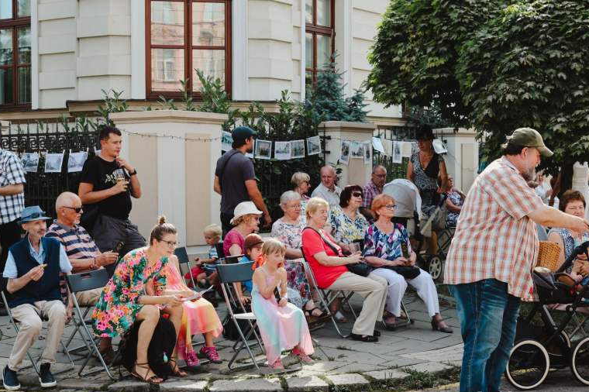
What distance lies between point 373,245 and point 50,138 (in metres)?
5.17

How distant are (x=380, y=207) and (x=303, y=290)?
4.23ft

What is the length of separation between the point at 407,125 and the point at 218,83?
14.6 feet

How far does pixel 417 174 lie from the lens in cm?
1164

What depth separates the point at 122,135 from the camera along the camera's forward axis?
1022cm

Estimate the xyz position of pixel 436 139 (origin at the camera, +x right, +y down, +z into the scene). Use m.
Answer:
(2.79, -1.10, 14.96)

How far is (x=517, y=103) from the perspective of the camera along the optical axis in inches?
352

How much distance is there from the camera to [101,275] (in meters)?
6.88

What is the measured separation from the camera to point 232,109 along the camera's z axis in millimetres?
13577

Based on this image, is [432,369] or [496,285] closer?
[496,285]

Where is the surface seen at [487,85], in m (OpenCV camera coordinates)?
(2.35, -1.34, 9.27)

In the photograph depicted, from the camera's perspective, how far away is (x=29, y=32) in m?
14.9

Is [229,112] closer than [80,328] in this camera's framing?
No

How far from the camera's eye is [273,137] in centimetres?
1169

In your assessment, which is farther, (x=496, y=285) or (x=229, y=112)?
(x=229, y=112)

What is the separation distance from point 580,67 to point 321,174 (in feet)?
12.1

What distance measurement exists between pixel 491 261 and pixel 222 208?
4.70 metres

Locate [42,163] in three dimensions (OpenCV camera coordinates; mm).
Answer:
(-3757, -479, 11421)

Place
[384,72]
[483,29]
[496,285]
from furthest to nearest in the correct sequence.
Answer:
[384,72]
[483,29]
[496,285]

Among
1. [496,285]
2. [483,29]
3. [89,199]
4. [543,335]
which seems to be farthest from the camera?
[483,29]

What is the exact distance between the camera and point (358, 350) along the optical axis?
23.8ft

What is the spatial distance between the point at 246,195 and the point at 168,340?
2.95m

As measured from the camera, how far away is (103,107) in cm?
1345
